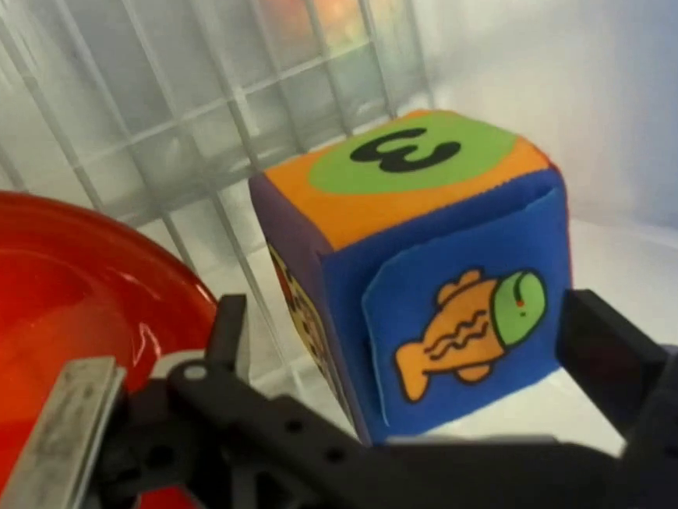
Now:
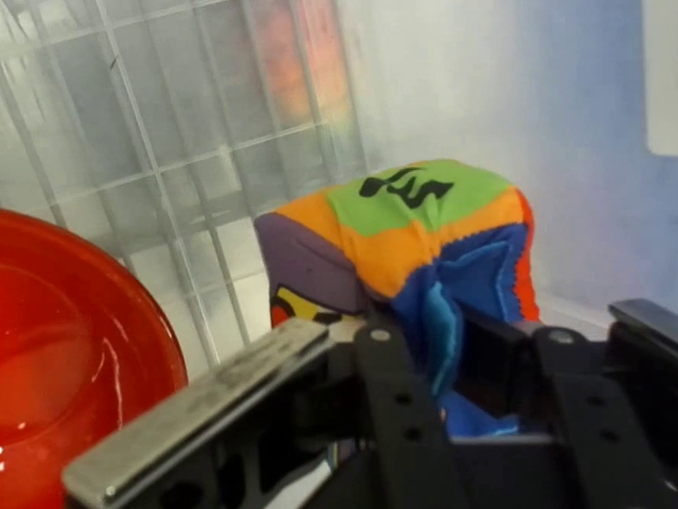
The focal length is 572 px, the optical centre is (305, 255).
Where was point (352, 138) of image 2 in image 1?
[411, 51]
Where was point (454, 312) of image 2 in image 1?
moved
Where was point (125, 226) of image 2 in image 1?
[161, 181]
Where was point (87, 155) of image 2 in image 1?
[106, 103]
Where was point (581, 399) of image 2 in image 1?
on the gripper
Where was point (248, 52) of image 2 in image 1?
out of view
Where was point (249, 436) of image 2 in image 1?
on the gripper
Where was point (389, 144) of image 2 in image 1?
[454, 54]
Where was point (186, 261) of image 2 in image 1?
[232, 216]
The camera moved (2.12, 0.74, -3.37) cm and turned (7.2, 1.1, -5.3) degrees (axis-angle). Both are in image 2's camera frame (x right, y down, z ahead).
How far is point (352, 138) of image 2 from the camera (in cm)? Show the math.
In image 1: (411, 51)
Lens distortion: small
With the camera's turn undone = (411, 51) rotated by (-7.2, -1.1, 5.3) degrees = (411, 139)
Parallax in x = 411 − 352 = 59 px
Pixels from centre = 411 − 305 = 106 px
Depth = (focal length × move right − pixels from centre × move ahead) / parallax = (572 × 2.12 − 106 × (-3.37)) / 59 = (1212.64 − (-357.22)) / 59 = 1569.86 / 59 = 26.6 cm
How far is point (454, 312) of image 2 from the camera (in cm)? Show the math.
In image 1: it moved, so can't triangulate
Estimated depth ≈ 14.1 cm
